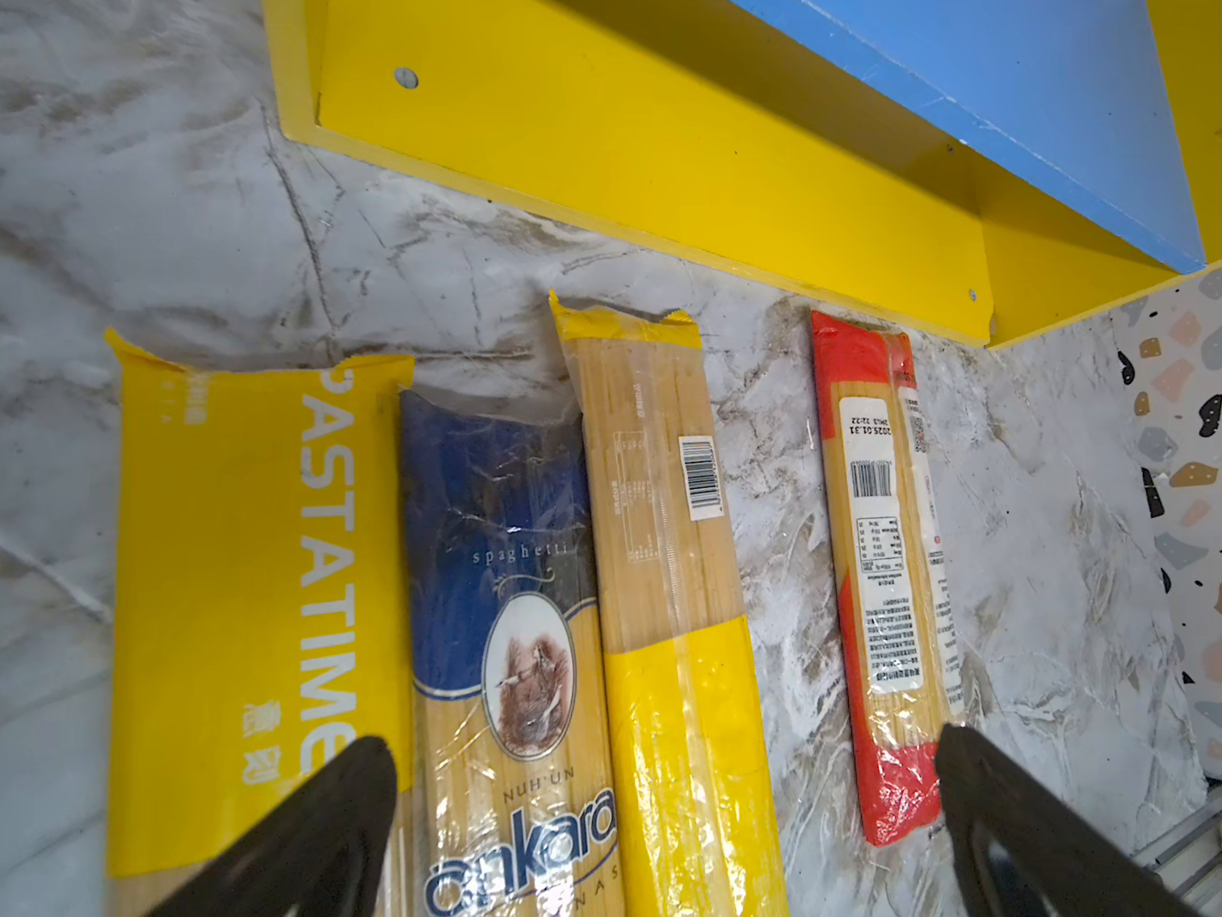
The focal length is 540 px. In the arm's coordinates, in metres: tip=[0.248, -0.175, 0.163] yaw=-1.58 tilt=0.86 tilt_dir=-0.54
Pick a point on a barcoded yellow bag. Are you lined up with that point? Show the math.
Barcoded yellow bag: at (262, 632)
Spot straight below the gripper: (492, 689)
Gap right in the picture ≈ -0.070 m
Gap up in the picture ≈ 0.020 m
Picture right, in the arm's axes = (cos(yaw), sin(yaw)) = (cos(-1.58), sin(-1.58)) = (-0.009, -1.000)
Picture up, in the arm's axes = (-sin(yaw), cos(yaw)) = (1.000, -0.009)
Move = gap right × picture right + gap up × picture up = -0.070 × (-0.009, -1.000) + 0.020 × (1.000, -0.009) = (0.021, 0.070) m
Goal = tip + move = (0.248, -0.175) + (0.021, 0.070) = (0.269, -0.105) m
Distance to move = √(0.021² + 0.070²) = 0.073 m
Lined up (within 0.02 m)? 0.073 ≥ 0.02, so no
